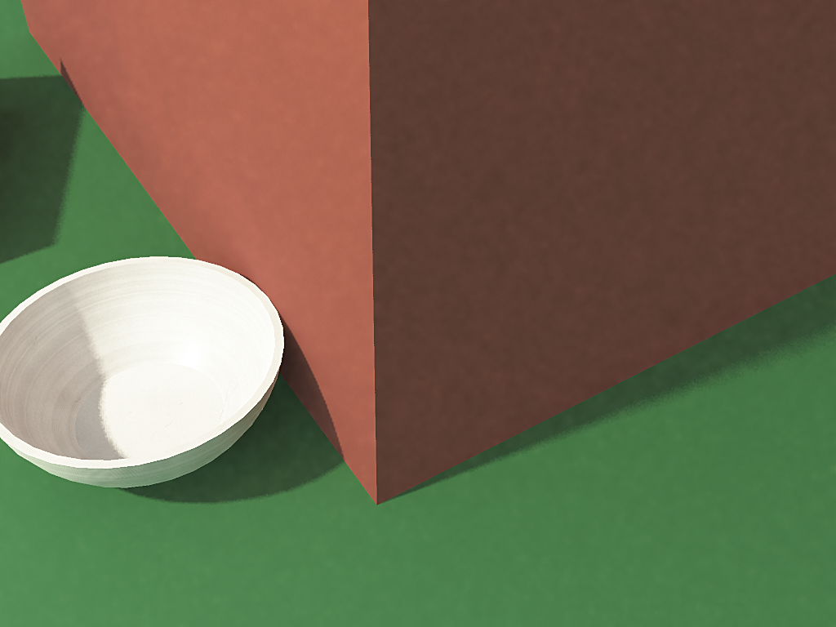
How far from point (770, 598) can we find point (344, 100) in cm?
19.6

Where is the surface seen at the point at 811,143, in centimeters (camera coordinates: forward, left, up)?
(32.8, -13.7, 5.9)

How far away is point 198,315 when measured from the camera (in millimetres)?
350

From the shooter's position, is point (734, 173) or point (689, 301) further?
point (689, 301)

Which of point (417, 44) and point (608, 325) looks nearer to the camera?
point (417, 44)

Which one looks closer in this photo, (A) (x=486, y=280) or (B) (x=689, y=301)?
(A) (x=486, y=280)

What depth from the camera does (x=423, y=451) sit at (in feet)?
1.00

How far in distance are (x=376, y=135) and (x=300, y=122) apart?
0.131 ft

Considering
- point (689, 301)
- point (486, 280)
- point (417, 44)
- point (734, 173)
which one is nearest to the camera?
point (417, 44)

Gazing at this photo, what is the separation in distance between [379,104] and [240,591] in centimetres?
15.7

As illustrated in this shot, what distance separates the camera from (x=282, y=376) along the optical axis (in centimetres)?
35.2

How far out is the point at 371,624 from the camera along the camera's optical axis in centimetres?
27.8

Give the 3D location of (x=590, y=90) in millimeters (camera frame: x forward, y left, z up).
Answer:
(248, -45, 59)

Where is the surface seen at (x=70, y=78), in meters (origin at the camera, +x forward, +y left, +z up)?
(0.499, 0.184, 0.124)

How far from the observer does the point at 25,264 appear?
15.64 inches

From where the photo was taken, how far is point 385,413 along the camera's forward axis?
0.28m

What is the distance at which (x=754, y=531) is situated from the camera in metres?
0.30

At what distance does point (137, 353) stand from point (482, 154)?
0.17 m

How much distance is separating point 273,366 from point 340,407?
26 millimetres

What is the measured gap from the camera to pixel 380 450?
0.29m

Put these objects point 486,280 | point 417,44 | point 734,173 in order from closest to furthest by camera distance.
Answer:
point 417,44, point 486,280, point 734,173

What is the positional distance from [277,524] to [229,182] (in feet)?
0.38

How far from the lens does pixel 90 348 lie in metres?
0.34
